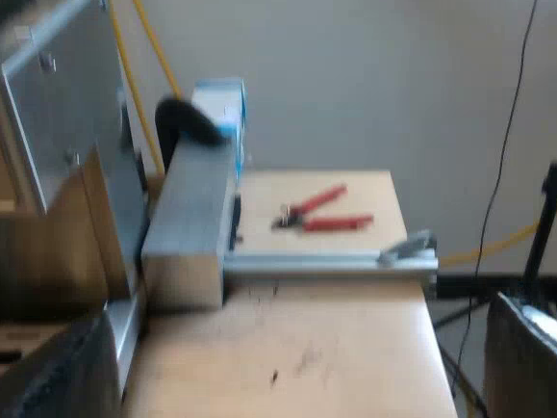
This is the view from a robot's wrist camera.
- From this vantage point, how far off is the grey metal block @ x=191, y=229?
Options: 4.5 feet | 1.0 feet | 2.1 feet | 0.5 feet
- 2.1 feet
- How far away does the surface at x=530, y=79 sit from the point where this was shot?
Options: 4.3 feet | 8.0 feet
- 4.3 feet
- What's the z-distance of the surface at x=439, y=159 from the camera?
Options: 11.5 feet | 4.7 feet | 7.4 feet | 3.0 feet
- 4.7 feet
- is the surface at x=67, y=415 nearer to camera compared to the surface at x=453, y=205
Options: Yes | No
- Yes
